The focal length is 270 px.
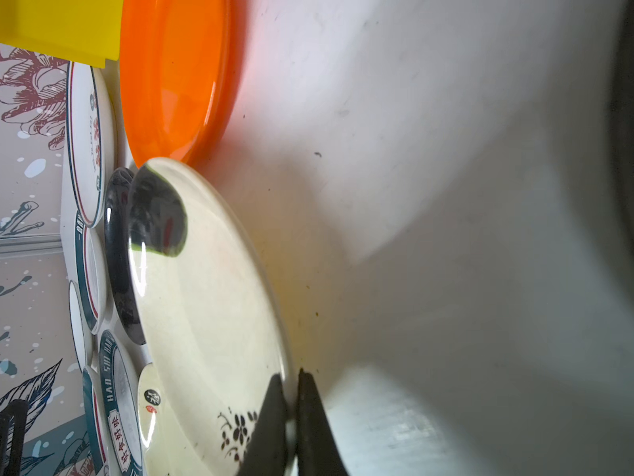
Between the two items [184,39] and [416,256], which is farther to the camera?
[184,39]

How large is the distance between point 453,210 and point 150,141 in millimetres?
206

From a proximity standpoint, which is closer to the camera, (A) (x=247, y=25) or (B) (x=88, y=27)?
(A) (x=247, y=25)

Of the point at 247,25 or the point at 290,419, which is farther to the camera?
the point at 247,25

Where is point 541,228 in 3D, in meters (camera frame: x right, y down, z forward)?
(0.052, -0.002, 0.068)

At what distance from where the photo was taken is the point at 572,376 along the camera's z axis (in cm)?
6.8

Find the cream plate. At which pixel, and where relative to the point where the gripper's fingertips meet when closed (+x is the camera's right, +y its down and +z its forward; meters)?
(201,308), offset (-0.054, -0.013, 0.048)

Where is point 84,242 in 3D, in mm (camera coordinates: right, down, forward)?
(-396, 8, 417)

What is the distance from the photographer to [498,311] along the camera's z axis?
0.246ft

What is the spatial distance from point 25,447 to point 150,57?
2.734 ft

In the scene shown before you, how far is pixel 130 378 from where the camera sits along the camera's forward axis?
0.870 feet

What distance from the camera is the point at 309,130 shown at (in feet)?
0.342

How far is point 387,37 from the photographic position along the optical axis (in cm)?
8.3

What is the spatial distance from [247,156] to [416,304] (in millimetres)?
97

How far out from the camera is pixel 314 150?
0.104m

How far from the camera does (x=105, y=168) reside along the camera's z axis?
24.9cm

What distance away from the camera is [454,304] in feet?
0.267

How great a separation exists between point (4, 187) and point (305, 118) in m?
0.846
